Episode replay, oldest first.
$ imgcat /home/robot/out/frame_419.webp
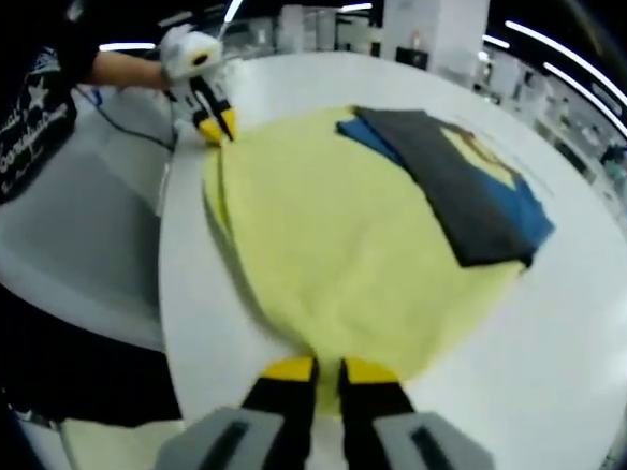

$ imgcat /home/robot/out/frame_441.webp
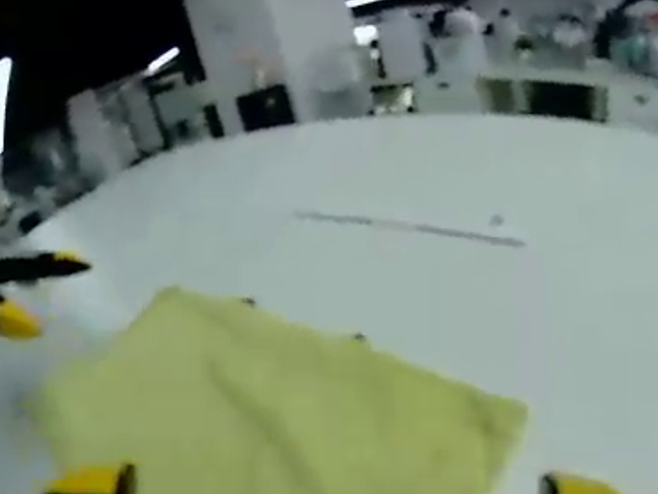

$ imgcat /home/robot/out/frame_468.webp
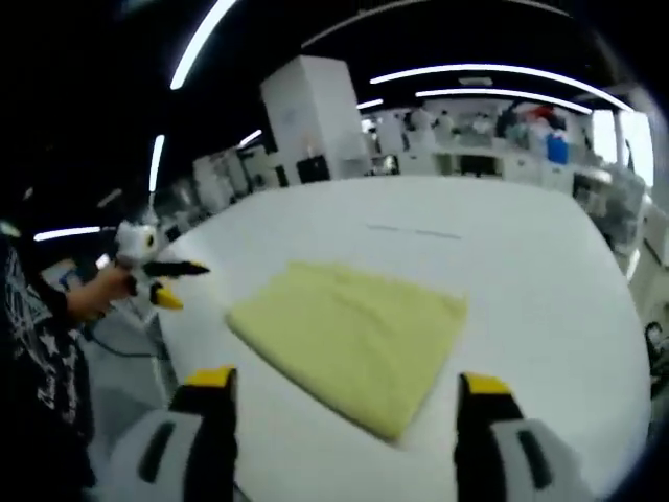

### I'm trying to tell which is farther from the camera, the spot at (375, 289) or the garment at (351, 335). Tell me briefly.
The more distant is the spot at (375, 289).

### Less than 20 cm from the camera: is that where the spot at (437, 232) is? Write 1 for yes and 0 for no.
0

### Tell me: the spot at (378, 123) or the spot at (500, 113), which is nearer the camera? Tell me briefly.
The spot at (378, 123) is nearer the lens.

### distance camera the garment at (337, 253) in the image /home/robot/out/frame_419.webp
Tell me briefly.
15.5 cm from the camera.

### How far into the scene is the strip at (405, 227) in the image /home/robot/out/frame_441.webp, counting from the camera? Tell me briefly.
The strip at (405, 227) in the image /home/robot/out/frame_441.webp sits about 39.6 cm away.

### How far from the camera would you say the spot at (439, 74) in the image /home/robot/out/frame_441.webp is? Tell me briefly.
Close to 208.1 cm.

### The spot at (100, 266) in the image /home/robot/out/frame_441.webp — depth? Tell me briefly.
About 54.5 cm from the camera.

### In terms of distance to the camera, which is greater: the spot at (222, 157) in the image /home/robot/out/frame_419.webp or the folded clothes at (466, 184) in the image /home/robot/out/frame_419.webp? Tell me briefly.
The spot at (222, 157) in the image /home/robot/out/frame_419.webp is the farther one.

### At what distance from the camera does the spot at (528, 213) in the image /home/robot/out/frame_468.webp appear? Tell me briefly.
Somewhere near 44.6 cm.

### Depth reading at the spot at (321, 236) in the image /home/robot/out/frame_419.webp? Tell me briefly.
The camera is 16.6 cm from the spot at (321, 236) in the image /home/robot/out/frame_419.webp.

